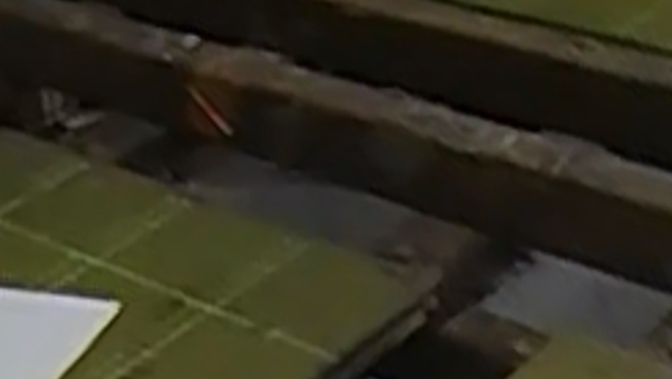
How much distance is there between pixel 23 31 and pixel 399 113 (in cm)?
34.0

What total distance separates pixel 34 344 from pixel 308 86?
281 millimetres

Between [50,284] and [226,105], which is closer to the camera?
[50,284]

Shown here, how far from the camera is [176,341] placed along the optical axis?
941 mm

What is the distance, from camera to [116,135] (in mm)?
1195

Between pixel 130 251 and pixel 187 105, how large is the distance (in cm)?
16.8

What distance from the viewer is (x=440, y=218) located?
1043 mm

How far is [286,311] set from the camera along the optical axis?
95.8 cm

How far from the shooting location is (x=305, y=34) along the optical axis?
48.48 inches

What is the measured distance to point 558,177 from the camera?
3.193ft

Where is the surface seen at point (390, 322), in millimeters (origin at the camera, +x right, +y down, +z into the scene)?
(32, 76, 955)

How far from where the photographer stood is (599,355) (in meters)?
0.90

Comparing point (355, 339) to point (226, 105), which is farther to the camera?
point (226, 105)

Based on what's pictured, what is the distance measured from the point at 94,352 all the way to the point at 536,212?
0.27 m

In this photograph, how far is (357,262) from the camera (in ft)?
3.17

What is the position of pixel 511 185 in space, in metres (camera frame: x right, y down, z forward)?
(0.106, -0.002, 0.998)

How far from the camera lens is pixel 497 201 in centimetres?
101.0

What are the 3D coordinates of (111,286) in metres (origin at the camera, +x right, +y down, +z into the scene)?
(-0.133, 0.057, 0.997)

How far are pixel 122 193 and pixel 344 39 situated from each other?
240 mm

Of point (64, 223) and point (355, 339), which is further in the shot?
point (64, 223)

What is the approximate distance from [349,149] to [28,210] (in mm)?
211
